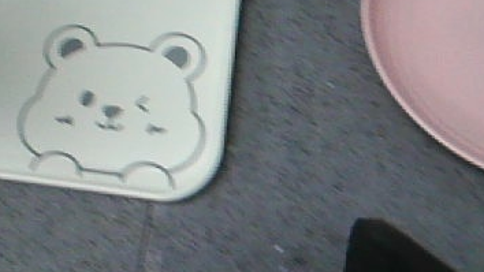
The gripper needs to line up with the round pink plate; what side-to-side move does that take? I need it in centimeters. Right: 19.7 centimeters.
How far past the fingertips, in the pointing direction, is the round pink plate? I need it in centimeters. Approximately 29.7 centimeters.
